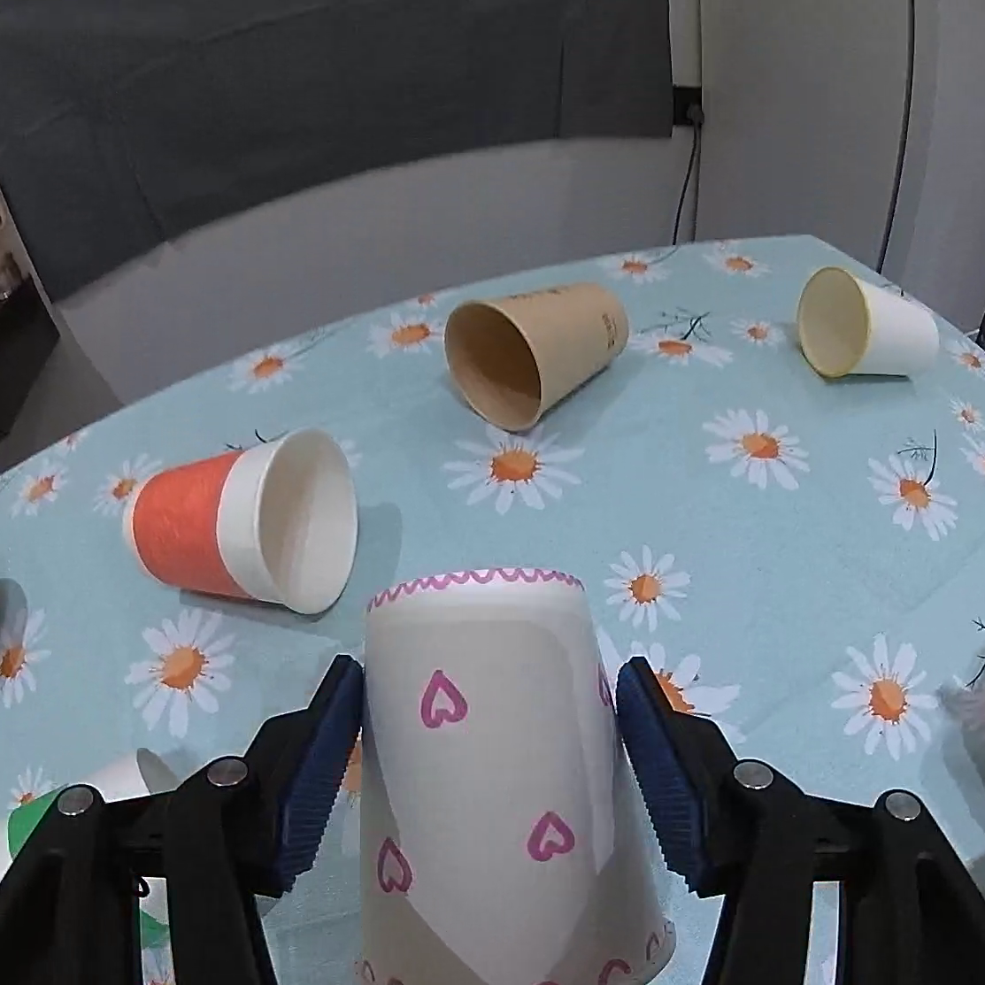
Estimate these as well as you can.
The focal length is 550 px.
Question: Length of the brown cup at (500, 356) (longest side)?
Answer: 9.9 centimeters

